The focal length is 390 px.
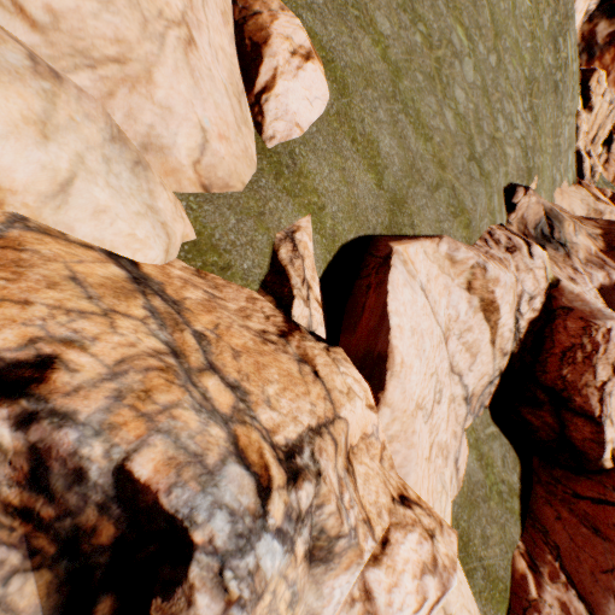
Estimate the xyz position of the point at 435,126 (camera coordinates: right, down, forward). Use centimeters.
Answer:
(429, -605, 1291)

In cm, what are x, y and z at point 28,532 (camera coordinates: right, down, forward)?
(-189, 152, 263)

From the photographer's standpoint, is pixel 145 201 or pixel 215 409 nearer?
pixel 215 409

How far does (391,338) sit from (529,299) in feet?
29.1

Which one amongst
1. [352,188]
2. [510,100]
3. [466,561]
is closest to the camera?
[352,188]

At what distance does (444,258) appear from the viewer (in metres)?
10.8

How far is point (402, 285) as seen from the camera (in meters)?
8.61

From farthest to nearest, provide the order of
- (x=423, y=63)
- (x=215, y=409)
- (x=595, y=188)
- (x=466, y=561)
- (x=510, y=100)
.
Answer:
(x=595, y=188)
(x=510, y=100)
(x=423, y=63)
(x=466, y=561)
(x=215, y=409)

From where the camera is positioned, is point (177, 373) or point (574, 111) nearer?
point (177, 373)

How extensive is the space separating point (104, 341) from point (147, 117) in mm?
4531

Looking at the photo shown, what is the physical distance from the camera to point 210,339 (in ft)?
14.3

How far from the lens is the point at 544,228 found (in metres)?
17.3

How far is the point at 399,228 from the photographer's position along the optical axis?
10576 mm

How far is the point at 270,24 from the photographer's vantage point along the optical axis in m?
8.79

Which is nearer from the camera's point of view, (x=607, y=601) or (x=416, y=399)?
(x=416, y=399)

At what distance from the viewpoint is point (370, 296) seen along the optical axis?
8.46 meters

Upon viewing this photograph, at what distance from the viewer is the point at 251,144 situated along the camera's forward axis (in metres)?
7.89

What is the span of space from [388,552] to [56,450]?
400 centimetres

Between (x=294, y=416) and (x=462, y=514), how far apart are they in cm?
997

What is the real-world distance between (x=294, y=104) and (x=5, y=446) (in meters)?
8.42

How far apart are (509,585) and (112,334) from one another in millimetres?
13935

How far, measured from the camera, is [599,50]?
1687 inches

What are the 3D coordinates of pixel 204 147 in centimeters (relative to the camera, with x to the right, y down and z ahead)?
(-180, -279, 684)
